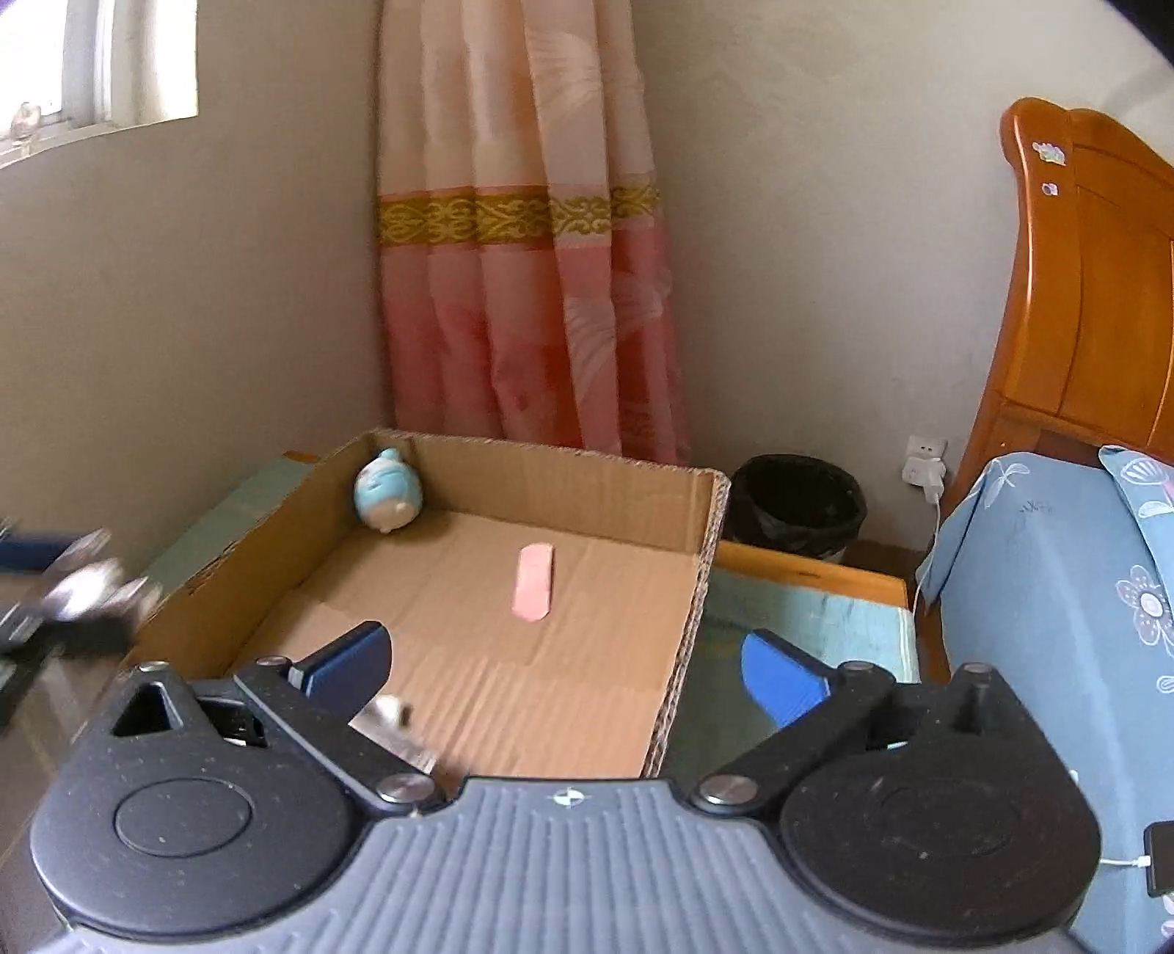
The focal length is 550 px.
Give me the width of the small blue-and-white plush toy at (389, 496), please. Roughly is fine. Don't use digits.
Two inches.
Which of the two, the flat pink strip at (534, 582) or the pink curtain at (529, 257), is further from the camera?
The pink curtain.
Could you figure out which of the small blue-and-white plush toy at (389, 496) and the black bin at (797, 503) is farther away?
The black bin.
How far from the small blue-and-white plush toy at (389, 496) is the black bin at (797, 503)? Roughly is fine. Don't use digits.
Thirty-five inches.
